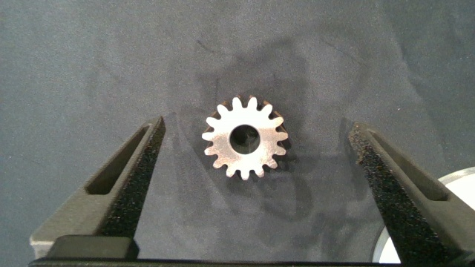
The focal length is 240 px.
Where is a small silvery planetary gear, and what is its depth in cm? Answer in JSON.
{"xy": [245, 133], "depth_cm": 13.9}
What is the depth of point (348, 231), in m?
0.15
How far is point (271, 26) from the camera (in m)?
0.13
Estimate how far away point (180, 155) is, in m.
0.15
